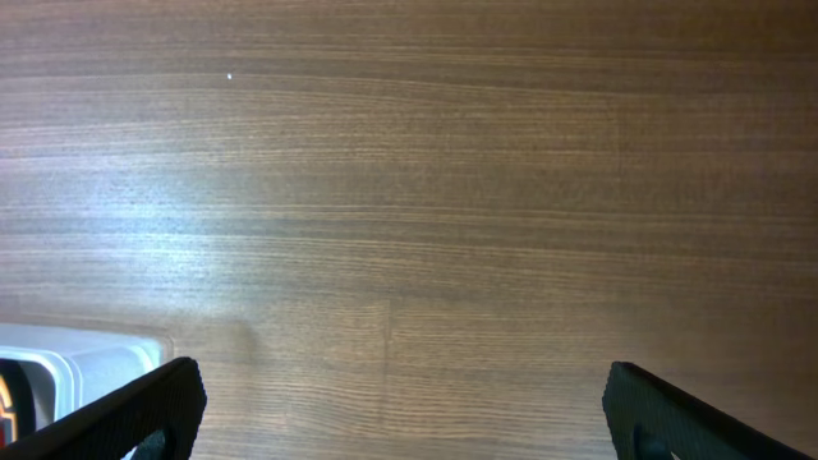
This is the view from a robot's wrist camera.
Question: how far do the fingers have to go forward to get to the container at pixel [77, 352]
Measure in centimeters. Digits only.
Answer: 18.6

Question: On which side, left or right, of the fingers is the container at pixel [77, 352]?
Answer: left

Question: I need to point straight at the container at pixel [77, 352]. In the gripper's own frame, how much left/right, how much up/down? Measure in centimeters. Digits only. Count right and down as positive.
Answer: -26.6, 15.7

